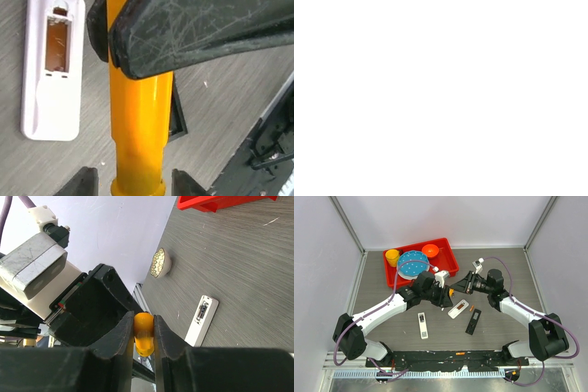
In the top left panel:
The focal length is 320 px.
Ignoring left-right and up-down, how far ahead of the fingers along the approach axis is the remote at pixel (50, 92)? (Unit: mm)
approx. 120 mm
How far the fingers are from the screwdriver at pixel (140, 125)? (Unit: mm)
approx. 60 mm
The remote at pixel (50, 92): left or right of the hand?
left
